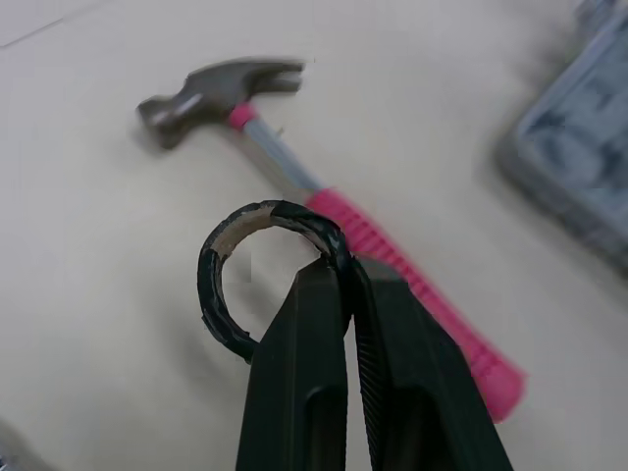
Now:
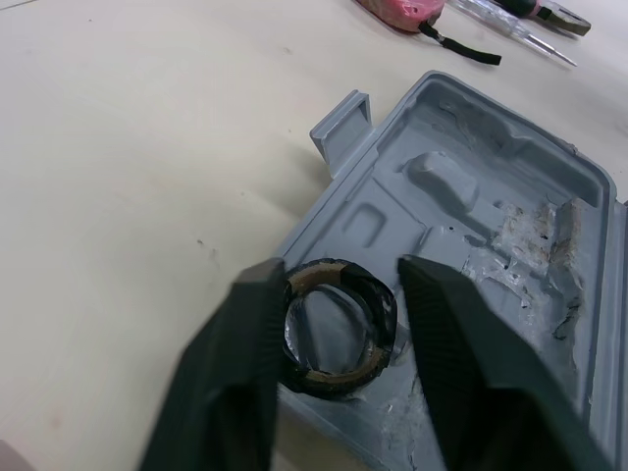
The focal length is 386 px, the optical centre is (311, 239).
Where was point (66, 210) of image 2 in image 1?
[351, 94]
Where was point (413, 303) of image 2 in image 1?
on the gripper
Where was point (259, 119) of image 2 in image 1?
[477, 33]
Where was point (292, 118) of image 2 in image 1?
[504, 33]
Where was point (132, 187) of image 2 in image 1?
[393, 81]
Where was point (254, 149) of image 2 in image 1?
[477, 57]
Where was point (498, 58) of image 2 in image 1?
out of view
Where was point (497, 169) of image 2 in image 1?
out of view
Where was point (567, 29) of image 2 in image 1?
out of view
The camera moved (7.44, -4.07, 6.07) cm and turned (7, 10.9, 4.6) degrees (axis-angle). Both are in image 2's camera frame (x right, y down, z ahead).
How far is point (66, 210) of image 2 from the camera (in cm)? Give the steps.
Match in image 1: (351, 94)
Lens distortion: small
With the camera's turn undone = (351, 94) rotated by (-7, -10.9, -4.6) degrees = (268, 146)
Disparity in x = 268 - 66 = 202 px
Pixels from centre = 268 - 311 = -43 px
Depth = (focal length * move right - pixels from centre * move ahead) / disparity = (386 * 7.44 - (-43) * 6.07) / 202 = (2871.84 - (-261.01)) / 202 = 3132.85 / 202 = 15.5 cm
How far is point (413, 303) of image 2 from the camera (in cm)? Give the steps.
Match in image 1: it moves with the camera, so can't triangulate
Depth by eye ~ 8.9 cm
